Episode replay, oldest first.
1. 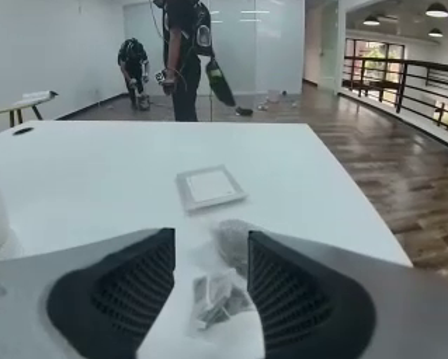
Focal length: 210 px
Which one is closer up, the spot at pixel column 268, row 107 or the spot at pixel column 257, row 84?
The spot at pixel column 268, row 107
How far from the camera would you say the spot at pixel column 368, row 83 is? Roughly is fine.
382 cm
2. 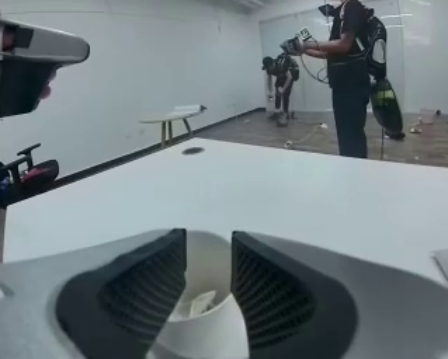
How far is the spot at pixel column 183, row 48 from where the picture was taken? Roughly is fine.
289 cm
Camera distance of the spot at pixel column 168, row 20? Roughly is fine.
254 cm
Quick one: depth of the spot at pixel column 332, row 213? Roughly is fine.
28 cm
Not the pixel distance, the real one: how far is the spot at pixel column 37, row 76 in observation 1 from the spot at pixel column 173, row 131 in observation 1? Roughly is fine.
325 cm
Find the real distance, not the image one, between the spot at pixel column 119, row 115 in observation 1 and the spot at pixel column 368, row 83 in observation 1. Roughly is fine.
496 cm
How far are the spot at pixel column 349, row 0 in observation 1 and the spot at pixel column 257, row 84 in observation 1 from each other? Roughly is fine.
265 cm
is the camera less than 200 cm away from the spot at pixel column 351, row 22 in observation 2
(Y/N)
Y
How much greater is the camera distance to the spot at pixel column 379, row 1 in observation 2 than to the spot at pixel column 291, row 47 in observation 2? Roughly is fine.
139 cm
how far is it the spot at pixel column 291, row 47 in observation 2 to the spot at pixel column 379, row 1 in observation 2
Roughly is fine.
354 cm
